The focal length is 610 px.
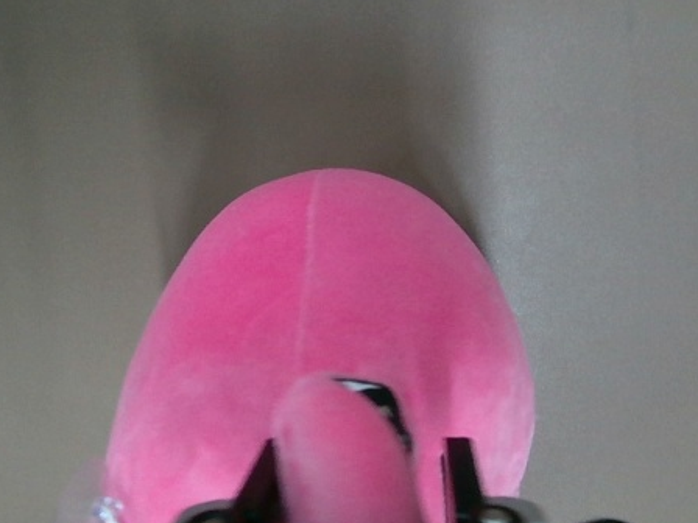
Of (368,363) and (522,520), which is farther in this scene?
(368,363)

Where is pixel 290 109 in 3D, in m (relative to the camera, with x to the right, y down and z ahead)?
(-0.026, -0.069, 0.275)

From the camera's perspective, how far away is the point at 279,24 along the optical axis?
268 millimetres

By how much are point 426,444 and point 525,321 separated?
13.6cm

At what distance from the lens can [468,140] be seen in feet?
0.88

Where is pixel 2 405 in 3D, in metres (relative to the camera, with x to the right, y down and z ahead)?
(-0.177, 0.074, 0.328)

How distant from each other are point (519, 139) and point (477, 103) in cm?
2.5

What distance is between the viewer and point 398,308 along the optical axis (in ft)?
0.57

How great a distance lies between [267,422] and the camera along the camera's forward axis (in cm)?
15.5

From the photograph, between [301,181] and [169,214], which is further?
[169,214]

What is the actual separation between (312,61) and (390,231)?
11.7cm

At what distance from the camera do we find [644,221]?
0.27 meters

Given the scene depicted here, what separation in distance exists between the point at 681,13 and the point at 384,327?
7.79 inches

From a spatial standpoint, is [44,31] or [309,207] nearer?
[309,207]

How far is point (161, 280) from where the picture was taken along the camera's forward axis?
30.2 centimetres

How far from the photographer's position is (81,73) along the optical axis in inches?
11.19

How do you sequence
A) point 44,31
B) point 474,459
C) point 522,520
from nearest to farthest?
point 522,520
point 474,459
point 44,31

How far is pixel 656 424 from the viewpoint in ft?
0.93

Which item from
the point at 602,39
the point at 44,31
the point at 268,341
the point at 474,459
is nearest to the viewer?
the point at 474,459

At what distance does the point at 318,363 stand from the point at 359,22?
16.8 cm

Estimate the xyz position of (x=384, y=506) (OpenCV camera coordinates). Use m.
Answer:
(0.007, 0.051, 0.126)

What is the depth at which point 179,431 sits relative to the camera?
16.4cm

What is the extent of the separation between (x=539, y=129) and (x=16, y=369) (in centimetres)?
28.4
